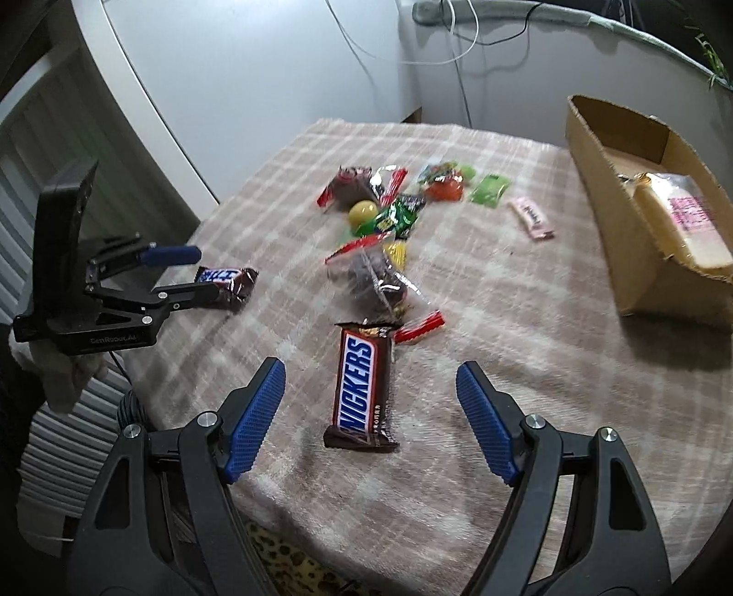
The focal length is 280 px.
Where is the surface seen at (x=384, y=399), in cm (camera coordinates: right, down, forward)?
(0.8, 5.1, 12.6)

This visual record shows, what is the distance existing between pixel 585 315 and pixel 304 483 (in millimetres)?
192

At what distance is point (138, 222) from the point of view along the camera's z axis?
12.99 inches

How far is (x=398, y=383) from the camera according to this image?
5.83 inches

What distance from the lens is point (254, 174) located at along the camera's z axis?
0.348m

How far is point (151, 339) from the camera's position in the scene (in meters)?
0.131

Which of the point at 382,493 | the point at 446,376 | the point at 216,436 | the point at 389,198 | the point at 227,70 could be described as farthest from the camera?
the point at 227,70

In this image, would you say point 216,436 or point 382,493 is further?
point 382,493

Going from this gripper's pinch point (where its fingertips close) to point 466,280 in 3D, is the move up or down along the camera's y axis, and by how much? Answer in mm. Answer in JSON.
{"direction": "up", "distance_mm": 42}

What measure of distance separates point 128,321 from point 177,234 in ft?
0.952

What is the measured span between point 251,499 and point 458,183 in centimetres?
27.2

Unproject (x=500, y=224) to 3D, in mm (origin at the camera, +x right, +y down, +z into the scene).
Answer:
(101, -49, 194)

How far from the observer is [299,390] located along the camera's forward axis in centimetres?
15.9

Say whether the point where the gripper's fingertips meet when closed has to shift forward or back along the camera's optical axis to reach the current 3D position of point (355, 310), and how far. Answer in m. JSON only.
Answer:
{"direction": "forward", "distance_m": 0.053}

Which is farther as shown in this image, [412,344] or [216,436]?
[412,344]

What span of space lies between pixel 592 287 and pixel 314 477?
207 millimetres

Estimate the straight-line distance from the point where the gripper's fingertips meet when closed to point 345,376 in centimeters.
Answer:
1.3

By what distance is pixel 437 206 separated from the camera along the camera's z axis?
221mm

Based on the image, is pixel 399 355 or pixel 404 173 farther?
pixel 404 173

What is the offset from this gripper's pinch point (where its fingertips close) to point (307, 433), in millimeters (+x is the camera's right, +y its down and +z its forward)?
(-35, 44, 13)

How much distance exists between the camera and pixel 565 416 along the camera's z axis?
10.9 cm

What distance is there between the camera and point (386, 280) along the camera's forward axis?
0.163 m

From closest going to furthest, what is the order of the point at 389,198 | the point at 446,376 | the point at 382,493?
1. the point at 382,493
2. the point at 446,376
3. the point at 389,198

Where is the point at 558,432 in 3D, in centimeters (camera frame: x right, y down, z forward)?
(5.7, 4.3, 6.3)

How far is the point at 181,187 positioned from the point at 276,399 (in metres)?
0.325

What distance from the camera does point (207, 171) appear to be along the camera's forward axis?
0.314m

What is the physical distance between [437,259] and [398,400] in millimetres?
99
